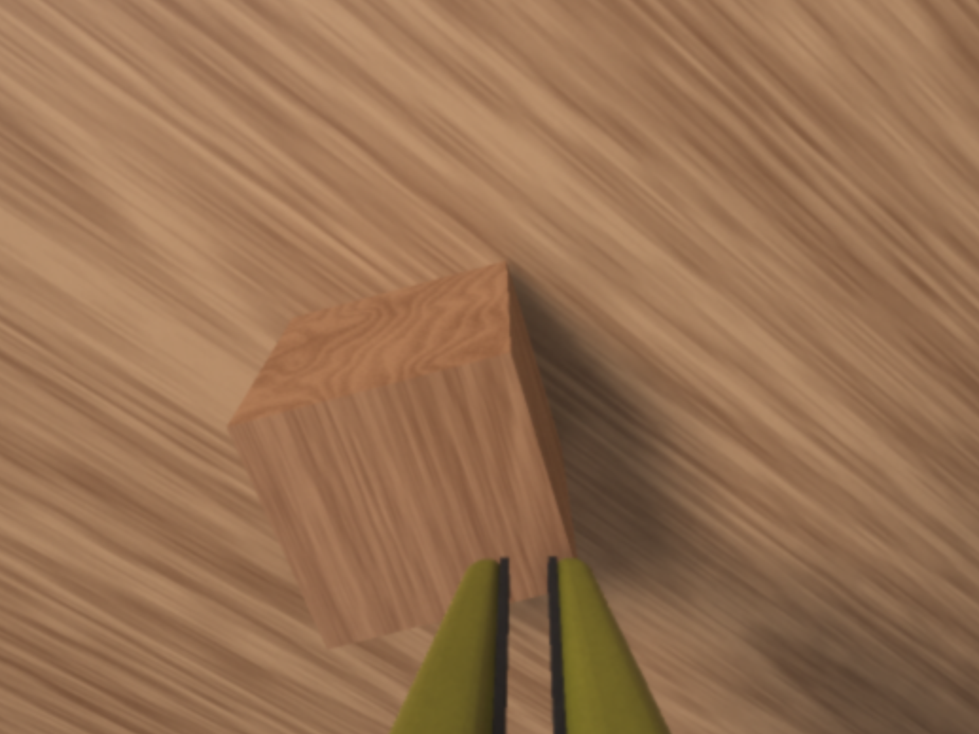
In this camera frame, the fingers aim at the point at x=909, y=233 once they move up.
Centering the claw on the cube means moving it 1.6 centimetres left and 1.0 centimetres up.
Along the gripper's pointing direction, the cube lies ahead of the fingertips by 1.3 centimetres.
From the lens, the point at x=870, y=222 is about 14.7 centimetres away.
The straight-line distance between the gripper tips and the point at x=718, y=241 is 6.8 centimetres.
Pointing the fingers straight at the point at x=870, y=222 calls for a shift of 6.0 centimetres right and 3.0 centimetres up.
